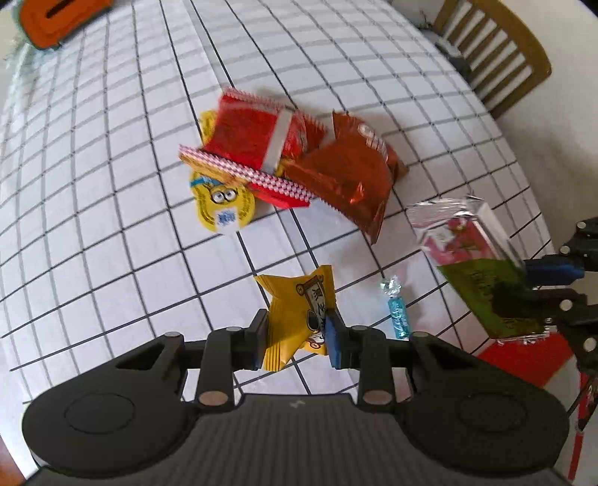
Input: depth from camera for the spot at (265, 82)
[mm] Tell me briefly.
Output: It's about 262 mm away.
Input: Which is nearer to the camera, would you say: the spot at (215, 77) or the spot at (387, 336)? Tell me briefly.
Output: Pretty sure it's the spot at (387, 336).
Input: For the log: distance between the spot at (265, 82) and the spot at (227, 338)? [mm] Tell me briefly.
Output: approx 271 mm
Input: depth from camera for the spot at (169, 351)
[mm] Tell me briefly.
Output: It's roughly 77 mm from the lens.
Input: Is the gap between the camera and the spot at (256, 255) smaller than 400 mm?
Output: yep
